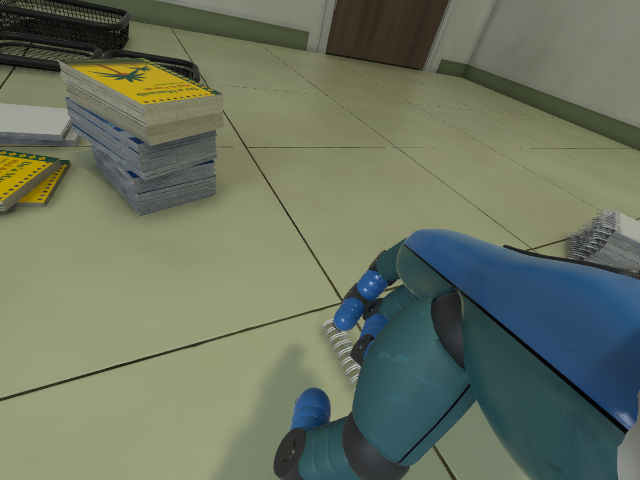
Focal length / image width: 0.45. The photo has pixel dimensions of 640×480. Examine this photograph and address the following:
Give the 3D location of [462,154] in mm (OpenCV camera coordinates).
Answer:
(407, -244, 856)

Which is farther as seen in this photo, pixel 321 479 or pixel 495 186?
pixel 495 186

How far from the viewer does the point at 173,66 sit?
882 mm

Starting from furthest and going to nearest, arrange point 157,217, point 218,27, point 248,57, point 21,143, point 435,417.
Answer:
point 218,27 → point 248,57 → point 21,143 → point 157,217 → point 435,417

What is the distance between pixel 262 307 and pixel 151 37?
1.30 metres

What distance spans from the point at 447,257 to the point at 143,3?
67.67 inches

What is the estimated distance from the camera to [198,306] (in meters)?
0.30

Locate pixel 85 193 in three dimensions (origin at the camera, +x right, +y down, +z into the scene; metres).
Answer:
(-0.307, -0.061, 0.393)

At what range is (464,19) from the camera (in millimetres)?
1976

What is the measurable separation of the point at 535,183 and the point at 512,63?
1680 mm

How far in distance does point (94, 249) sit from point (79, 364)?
0.449ft

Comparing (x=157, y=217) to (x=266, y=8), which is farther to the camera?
(x=266, y=8)

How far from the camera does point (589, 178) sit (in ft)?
3.10

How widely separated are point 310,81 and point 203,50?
42.9 cm

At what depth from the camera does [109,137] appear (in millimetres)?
349

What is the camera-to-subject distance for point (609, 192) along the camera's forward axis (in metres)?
0.88

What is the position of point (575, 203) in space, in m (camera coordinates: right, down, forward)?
(0.640, -0.091, 0.751)

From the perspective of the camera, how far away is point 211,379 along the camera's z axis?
0.25m

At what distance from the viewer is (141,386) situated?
0.24 meters

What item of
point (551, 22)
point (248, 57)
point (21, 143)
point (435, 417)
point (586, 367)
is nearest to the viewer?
point (586, 367)

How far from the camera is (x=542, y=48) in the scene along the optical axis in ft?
5.93

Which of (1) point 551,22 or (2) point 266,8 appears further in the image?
(1) point 551,22

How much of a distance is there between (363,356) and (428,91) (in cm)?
167.9
